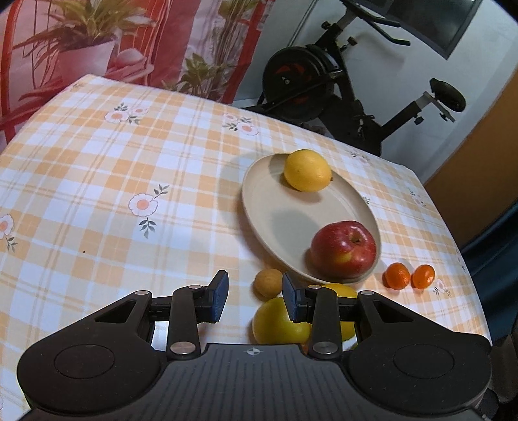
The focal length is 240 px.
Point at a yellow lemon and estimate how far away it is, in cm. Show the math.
Location: (306, 170)
Edges: (307, 149), (307, 191)
Span in pixels = 191 - 149 = 42 px
Real span ≈ 5.3 cm
Depth = focal length × real span / span in pixels = 240 × 5.3 / 42 = 30.3 cm
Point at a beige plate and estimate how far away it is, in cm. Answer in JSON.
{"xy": [285, 217], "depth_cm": 28.7}
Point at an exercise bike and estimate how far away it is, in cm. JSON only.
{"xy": [301, 78], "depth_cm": 118.0}
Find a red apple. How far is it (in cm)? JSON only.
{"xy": [342, 250], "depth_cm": 21.3}
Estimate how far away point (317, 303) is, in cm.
9.1
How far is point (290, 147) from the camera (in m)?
0.40
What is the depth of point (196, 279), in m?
0.21
